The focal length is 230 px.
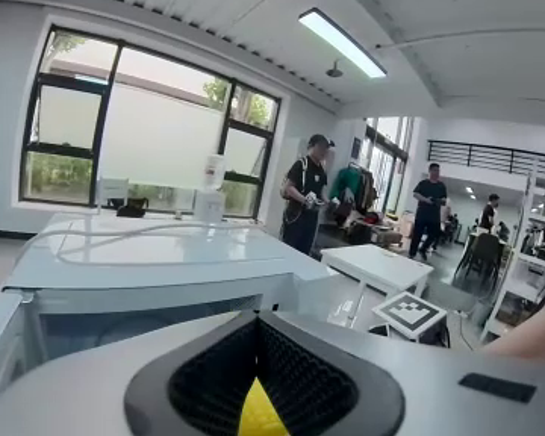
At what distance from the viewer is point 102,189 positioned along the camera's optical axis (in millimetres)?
2233

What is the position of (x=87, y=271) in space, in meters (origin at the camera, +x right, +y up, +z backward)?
(-0.200, -0.062, -0.204)

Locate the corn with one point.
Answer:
(259, 415)

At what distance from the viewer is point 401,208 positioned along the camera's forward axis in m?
6.06

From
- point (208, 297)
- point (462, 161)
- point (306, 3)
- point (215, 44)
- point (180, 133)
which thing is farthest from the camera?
point (462, 161)

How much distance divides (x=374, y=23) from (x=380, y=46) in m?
0.66

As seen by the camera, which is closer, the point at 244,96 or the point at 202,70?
the point at 202,70

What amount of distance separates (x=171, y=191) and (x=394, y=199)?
569.8 centimetres

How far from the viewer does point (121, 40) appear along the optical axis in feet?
6.75

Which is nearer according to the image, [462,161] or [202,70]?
[202,70]

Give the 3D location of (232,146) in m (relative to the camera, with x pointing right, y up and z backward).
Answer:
(-0.641, 1.160, -3.536)

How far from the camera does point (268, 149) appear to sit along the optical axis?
12.900 ft

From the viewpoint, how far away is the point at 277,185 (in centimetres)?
372.4

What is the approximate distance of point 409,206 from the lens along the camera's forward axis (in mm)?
5890

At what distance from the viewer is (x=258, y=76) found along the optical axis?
3085mm

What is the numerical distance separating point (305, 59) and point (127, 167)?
2861 mm

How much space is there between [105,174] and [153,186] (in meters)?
0.68

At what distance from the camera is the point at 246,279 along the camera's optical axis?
0.30 metres
